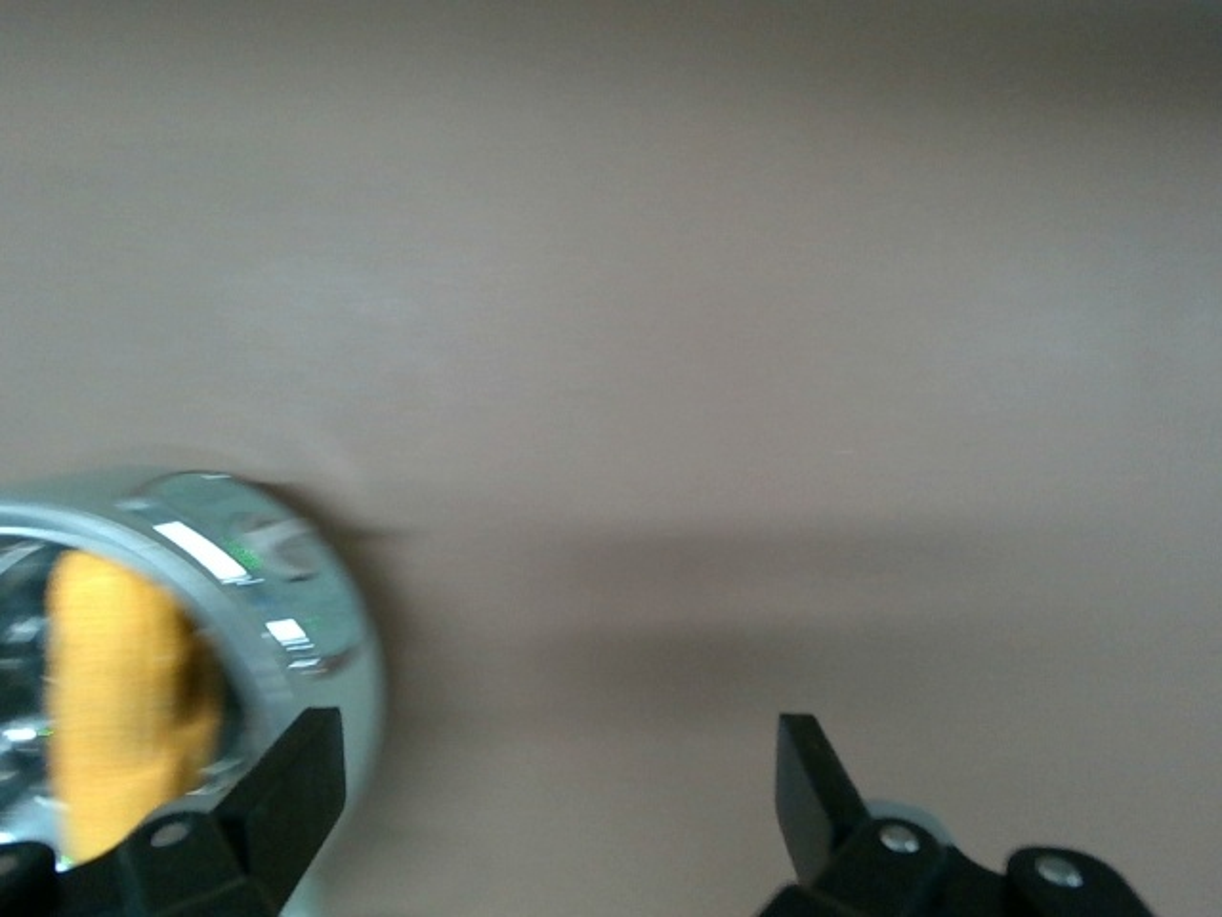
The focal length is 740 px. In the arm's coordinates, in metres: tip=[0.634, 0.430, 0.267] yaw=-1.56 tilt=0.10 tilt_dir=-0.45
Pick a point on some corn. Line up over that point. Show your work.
Corn: pixel (113, 698)
Spot straight below the gripper: (573, 552)
Error right in the image ≈ -0.216 m
Error up in the image ≈ -0.052 m
Image right, in the arm's axes = (cos(yaw), sin(yaw)) = (cos(-1.56), sin(-1.56)) = (0.011, -1.000)
Image up, in the arm's axes = (-sin(yaw), cos(yaw)) = (1.000, 0.011)
Move = error right × image right + error up × image up = -0.216 × (0.011, -1.000) + (-0.052) × (1.000, 0.011) = (-0.054, 0.215) m
New position = tip + move = (0.634, 0.430) + (-0.054, 0.215) = (0.580, 0.645) m
Length of the move = √((-0.054)² + 0.215²) = 0.222 m
Lined up before the move (within 0.02 m)? 0.222 ≥ 0.02, so no
